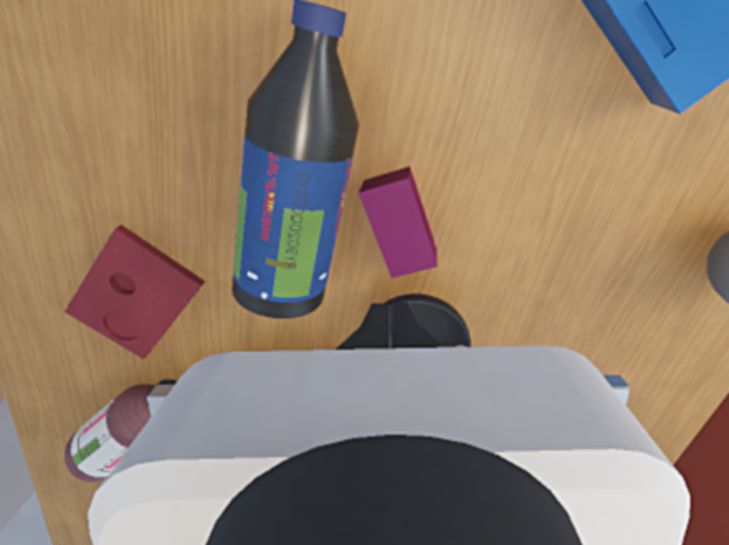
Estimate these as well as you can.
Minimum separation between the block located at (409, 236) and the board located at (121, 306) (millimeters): 166 millimetres
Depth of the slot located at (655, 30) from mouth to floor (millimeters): 4 millimetres
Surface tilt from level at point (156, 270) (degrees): 1°
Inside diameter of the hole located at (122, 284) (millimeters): 23 millimetres
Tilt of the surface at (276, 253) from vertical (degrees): 86°
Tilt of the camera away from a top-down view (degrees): 32°
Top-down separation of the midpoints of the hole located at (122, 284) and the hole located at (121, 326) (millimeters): 49 millimetres
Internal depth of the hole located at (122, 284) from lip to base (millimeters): 7 millimetres
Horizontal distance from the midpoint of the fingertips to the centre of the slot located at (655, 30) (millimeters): 162 millimetres
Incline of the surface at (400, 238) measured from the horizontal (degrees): 0°
